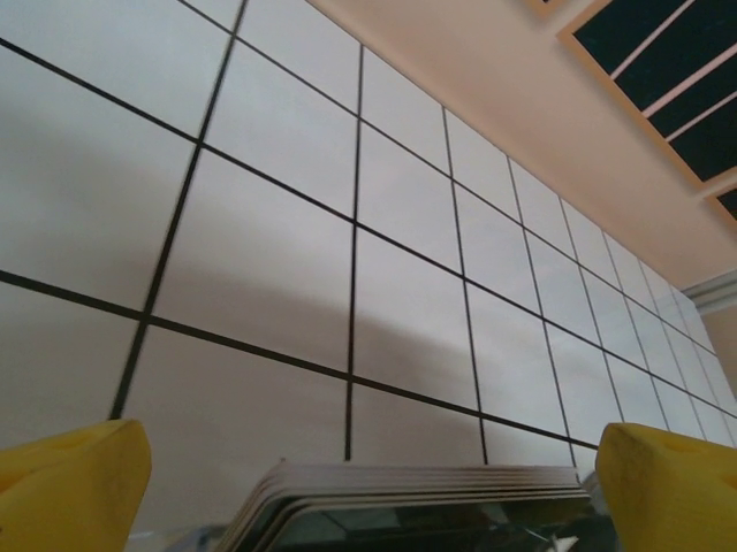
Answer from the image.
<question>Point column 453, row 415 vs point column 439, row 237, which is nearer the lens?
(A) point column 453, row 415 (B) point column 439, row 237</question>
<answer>(A)</answer>
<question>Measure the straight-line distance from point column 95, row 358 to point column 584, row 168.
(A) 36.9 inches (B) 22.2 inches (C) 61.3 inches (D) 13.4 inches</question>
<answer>(B)</answer>
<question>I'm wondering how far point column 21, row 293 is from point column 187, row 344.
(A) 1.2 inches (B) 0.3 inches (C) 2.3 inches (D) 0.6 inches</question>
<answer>(C)</answer>
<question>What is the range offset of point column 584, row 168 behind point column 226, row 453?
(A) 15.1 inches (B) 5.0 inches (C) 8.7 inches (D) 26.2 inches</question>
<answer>(A)</answer>
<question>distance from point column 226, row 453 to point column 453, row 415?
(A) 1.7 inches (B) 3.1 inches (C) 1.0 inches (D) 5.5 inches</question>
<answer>(D)</answer>
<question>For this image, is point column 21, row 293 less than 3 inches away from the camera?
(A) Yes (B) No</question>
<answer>(B)</answer>
